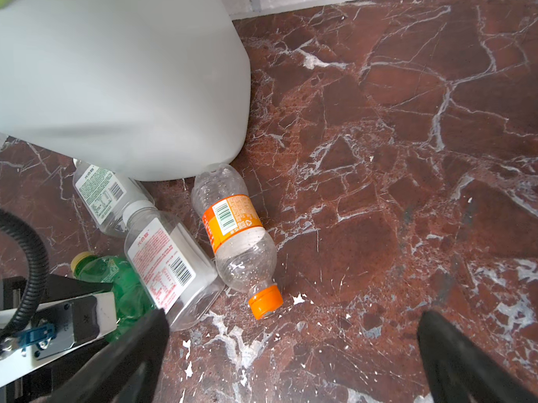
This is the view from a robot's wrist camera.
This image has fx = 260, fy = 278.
Operator: Estimate the distance from the fingertips to the bottle near (243, 244). (Unit: cm) A rough figure will do. Say it as you would aloud.
Robot: seventeen centimetres
